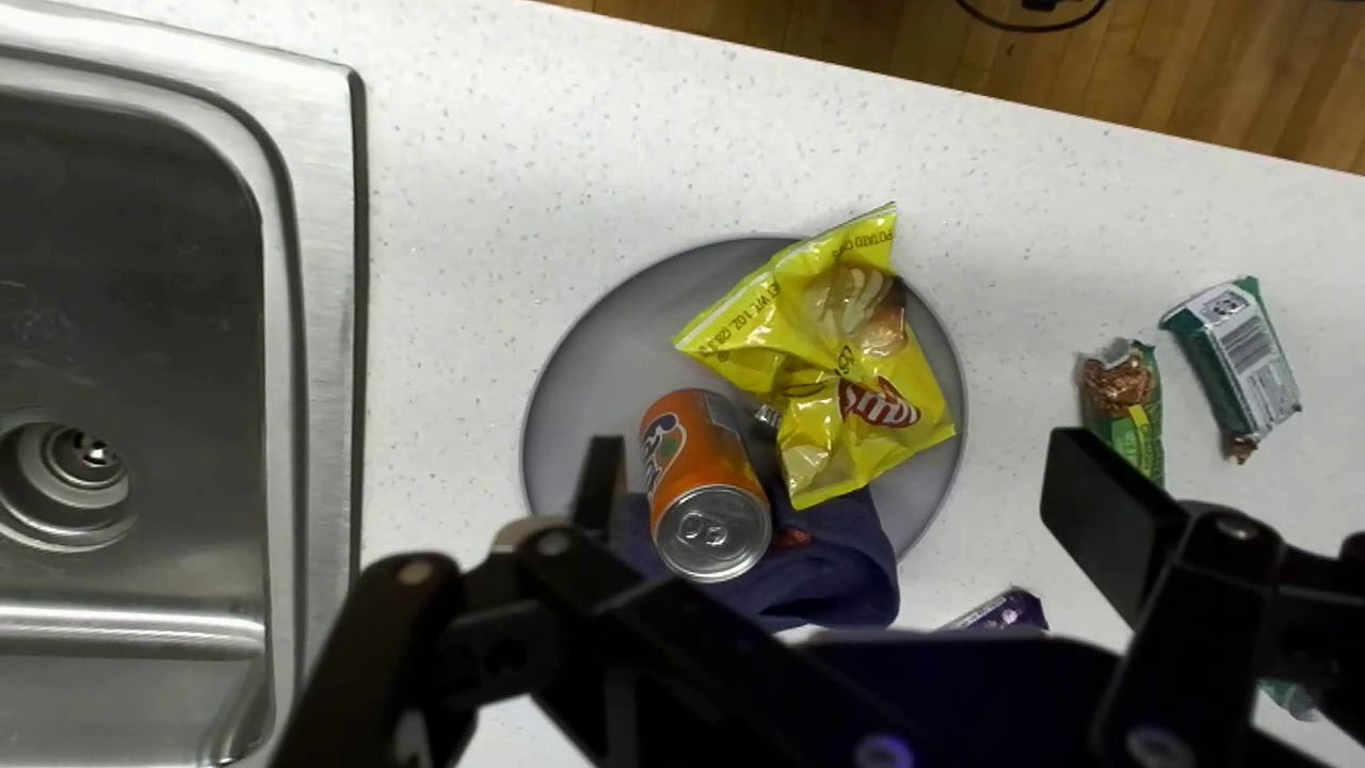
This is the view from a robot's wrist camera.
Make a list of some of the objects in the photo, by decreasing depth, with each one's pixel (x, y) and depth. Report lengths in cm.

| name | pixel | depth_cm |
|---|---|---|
| purple snack wrapper | [1014, 607] | 54.5 |
| stainless steel sink | [182, 232] | 49.0 |
| green snack bar | [1121, 389] | 46.8 |
| green snack bar | [1226, 333] | 46.3 |
| gray round plate | [601, 377] | 43.2 |
| yellow chip bag | [820, 334] | 40.3 |
| dark blue cloth | [830, 563] | 39.7 |
| orange soda can | [710, 511] | 35.6 |

